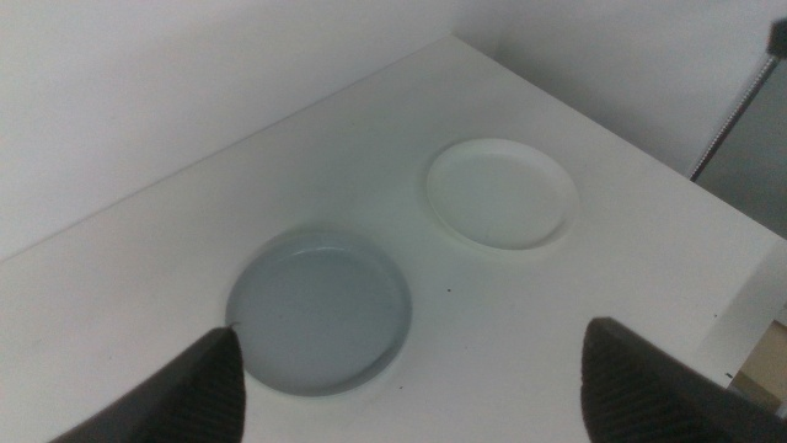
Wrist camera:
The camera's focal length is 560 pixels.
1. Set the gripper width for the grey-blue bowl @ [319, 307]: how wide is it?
0.193 m
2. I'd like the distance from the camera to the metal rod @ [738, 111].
0.770 m
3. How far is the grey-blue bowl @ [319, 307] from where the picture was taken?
0.603 m
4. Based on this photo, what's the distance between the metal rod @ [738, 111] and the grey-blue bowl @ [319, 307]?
0.629 m
